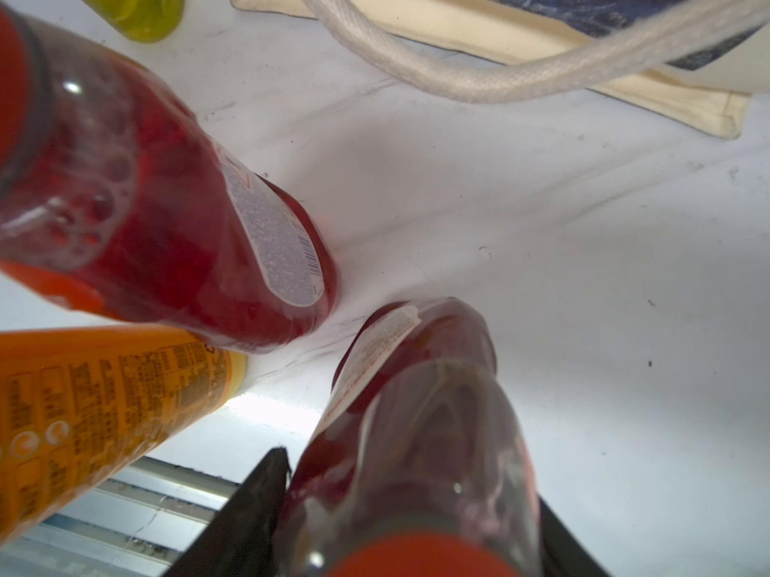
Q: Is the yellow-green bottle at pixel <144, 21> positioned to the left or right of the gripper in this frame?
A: Left
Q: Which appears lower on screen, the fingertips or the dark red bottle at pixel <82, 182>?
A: The fingertips
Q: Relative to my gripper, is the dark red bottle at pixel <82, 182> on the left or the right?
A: Left
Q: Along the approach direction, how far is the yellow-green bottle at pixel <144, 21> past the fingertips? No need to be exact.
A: Roughly 21 centimeters
